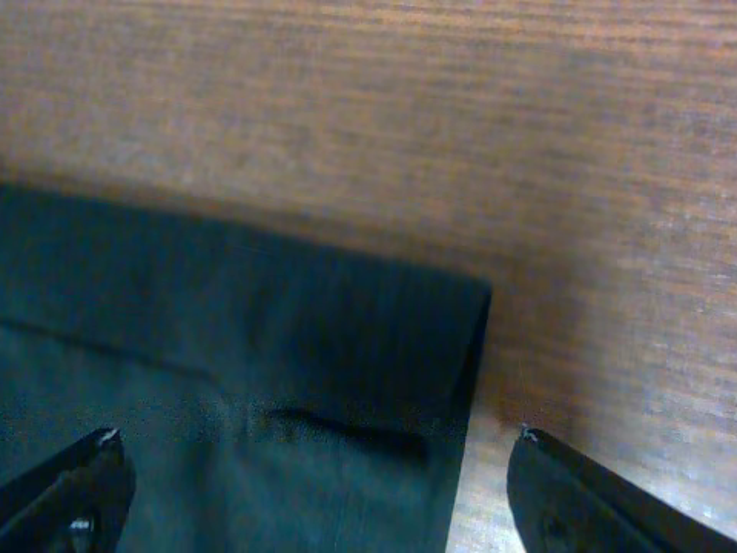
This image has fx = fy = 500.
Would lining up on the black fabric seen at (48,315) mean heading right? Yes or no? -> No.
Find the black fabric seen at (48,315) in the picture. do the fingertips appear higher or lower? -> Lower.
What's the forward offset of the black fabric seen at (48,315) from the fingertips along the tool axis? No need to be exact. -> Roughly 5 centimetres.
